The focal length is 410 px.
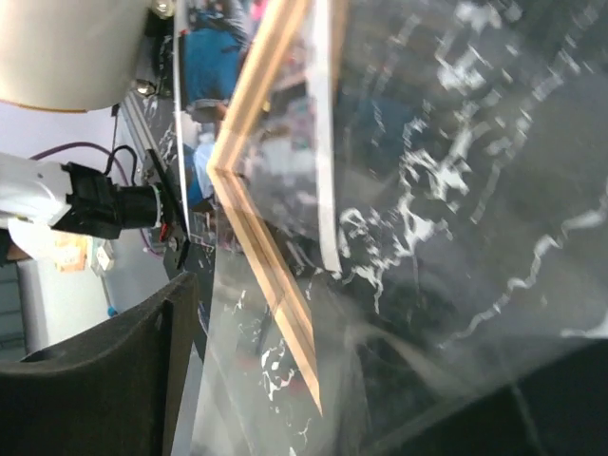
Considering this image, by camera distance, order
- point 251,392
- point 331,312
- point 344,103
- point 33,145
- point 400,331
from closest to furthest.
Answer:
point 331,312 → point 400,331 → point 344,103 → point 251,392 → point 33,145

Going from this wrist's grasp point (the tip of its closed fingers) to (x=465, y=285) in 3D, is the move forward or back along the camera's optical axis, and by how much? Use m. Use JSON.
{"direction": "forward", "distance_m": 0.072}

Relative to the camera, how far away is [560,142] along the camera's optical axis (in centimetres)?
18.1

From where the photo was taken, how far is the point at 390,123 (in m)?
0.251

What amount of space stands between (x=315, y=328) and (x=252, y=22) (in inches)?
10.44

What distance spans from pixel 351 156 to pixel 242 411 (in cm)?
30.9

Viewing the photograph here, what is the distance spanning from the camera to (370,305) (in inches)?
10.84

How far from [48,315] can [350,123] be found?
9.069 feet

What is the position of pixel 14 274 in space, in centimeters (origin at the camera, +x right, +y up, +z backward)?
(-183.8, -29.2, -246.3)

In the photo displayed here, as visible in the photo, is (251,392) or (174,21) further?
(174,21)

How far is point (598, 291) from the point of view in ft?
0.571

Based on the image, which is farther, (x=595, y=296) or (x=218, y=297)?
(x=218, y=297)

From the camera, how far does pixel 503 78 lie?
0.198 m

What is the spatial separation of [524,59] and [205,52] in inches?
13.28

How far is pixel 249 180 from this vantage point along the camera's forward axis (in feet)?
1.234

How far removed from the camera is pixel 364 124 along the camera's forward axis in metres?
0.268

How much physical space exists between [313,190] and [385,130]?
2.85 inches

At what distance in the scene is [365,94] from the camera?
0.872 feet

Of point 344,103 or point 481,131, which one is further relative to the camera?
point 344,103

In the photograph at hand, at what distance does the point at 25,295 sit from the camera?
2419 millimetres

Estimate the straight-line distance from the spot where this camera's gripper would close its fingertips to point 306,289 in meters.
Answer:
0.179

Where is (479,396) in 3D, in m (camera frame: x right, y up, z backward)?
(0.016, -0.016, -0.040)

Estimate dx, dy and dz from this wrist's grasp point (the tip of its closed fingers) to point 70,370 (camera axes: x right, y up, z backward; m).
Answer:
(-0.014, -0.001, 0.092)

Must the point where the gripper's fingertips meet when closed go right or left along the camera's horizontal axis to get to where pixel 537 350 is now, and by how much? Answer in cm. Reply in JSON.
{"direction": "right", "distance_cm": 3.8}

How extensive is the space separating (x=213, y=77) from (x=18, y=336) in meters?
2.619

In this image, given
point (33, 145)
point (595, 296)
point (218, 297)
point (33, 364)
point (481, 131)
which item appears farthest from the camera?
point (33, 145)

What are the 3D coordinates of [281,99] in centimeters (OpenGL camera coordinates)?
(-1.8, 10.2, -32.7)
